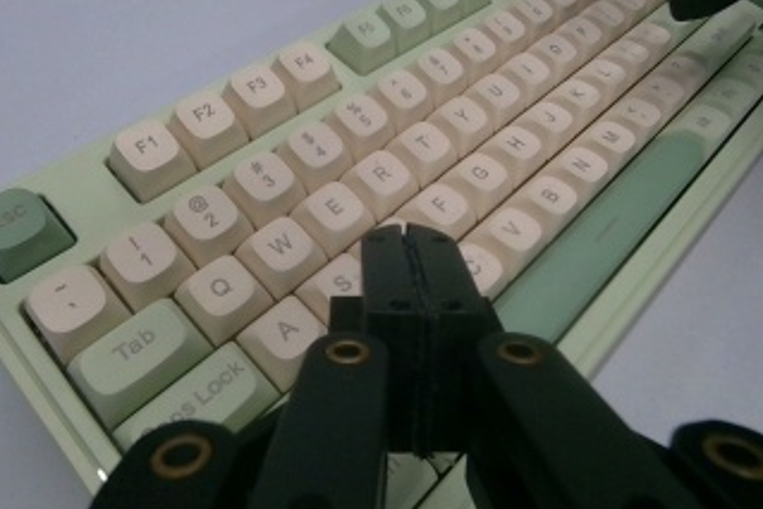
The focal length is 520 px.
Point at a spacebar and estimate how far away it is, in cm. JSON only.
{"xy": [548, 297], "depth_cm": 13.7}
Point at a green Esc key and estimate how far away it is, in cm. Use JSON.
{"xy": [20, 232], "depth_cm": 12.3}
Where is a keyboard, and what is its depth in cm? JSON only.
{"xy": [508, 113], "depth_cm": 17.5}
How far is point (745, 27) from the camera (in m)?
0.216
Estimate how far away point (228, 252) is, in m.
0.136
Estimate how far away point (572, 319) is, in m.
0.137
